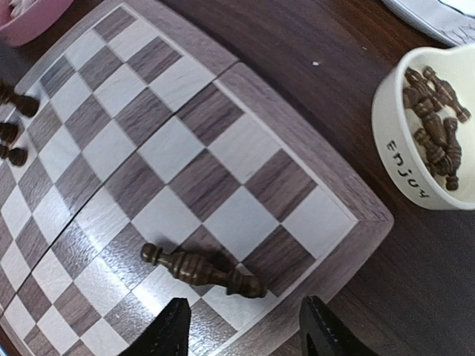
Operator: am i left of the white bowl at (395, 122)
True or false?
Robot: True
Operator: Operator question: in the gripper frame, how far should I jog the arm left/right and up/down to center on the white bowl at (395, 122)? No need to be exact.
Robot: 0.10 metres to the right, then 0.06 metres up
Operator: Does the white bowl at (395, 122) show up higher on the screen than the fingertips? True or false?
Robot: True
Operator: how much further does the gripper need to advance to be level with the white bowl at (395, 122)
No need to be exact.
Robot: 0.08 metres
